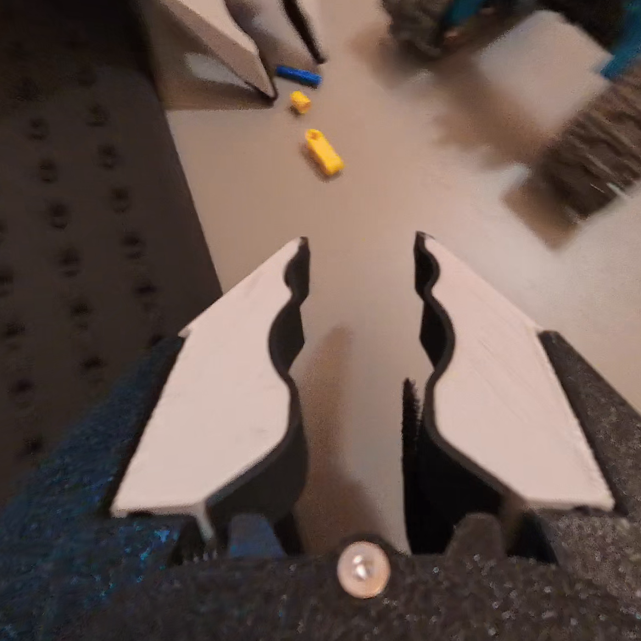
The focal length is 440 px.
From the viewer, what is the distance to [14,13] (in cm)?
21.0

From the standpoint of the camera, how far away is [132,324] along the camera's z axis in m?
0.179

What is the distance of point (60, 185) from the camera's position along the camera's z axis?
0.191 meters

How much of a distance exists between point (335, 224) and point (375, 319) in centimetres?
5.0

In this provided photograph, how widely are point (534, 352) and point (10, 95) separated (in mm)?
234

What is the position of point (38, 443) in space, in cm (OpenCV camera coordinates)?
(-9.5, 4.1, 17.0)

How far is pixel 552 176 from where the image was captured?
20.9 cm

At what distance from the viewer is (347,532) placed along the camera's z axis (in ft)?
0.588

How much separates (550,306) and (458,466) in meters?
0.158

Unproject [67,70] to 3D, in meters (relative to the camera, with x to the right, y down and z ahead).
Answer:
(-0.110, -0.113, 0.203)

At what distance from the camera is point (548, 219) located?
205mm

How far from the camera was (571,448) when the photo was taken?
0.067 m

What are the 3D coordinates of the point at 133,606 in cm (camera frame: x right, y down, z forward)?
(-2.0, 3.1, 5.4)

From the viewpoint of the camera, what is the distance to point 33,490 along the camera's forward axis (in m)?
0.071

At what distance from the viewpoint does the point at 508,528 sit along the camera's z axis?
0.064m
